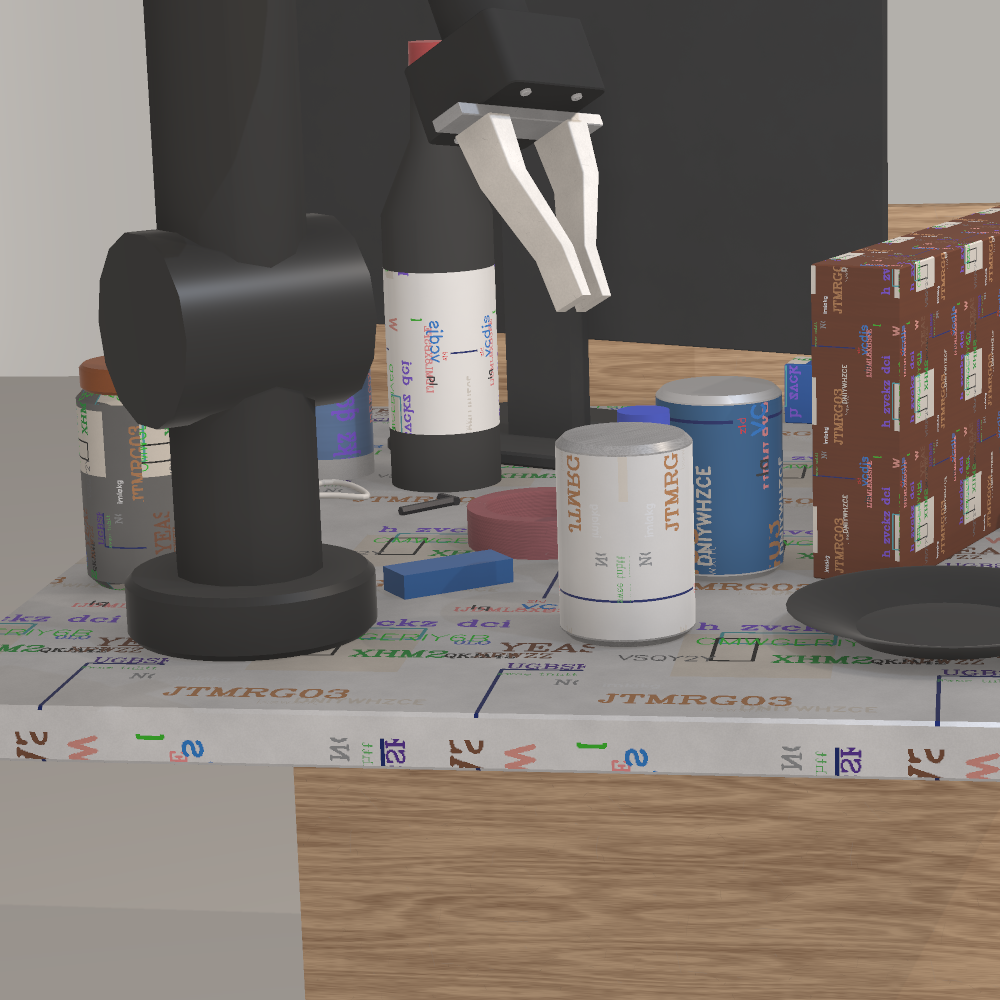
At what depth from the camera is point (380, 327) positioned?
2.197 meters

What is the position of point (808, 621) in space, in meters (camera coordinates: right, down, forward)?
(0.163, 0.064, 1.444)

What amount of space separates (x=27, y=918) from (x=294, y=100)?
68.82 inches

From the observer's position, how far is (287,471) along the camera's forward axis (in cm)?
147.4

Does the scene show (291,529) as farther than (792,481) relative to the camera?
No

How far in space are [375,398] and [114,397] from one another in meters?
0.632

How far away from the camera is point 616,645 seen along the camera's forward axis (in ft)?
4.799

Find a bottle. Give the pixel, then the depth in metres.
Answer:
(440, 319), 1.830 metres

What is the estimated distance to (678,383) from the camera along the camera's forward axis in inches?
63.57

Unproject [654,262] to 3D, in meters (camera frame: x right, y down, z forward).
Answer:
(0.109, -0.168, 1.930)

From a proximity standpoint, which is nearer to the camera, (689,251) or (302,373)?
(302,373)

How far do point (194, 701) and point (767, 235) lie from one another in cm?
65.7

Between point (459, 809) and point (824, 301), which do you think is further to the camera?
point (459, 809)

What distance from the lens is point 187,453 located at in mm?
1472

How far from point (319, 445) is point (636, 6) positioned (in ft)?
1.234

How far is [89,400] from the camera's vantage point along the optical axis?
62.92 inches

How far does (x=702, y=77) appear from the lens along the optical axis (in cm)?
187.9

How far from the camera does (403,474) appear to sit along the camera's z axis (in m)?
1.866
